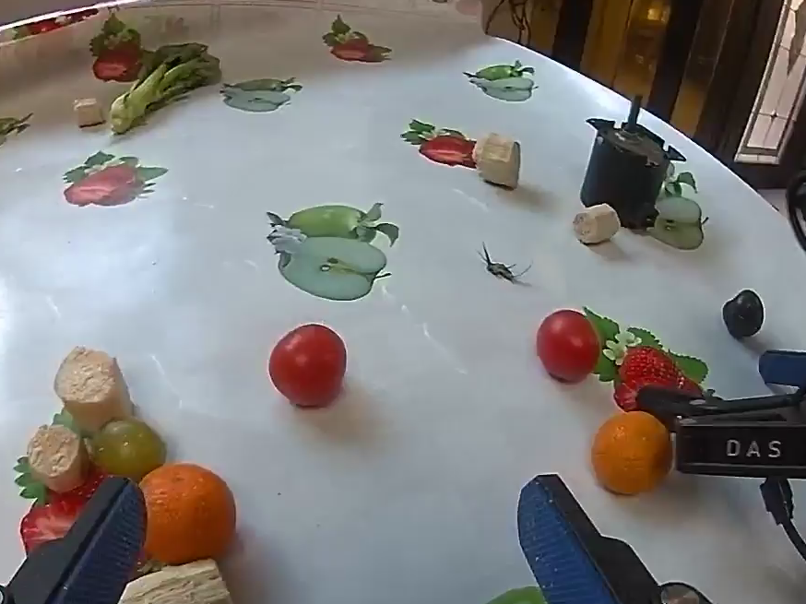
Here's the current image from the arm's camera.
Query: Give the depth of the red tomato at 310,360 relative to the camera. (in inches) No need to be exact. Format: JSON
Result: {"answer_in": 8}
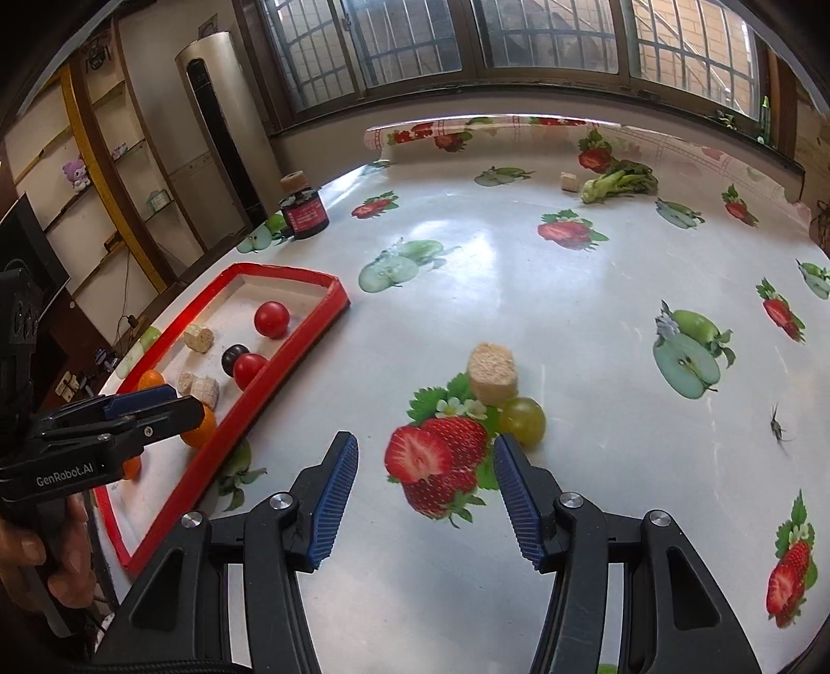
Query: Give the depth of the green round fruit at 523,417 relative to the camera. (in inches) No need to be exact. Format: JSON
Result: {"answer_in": 6}
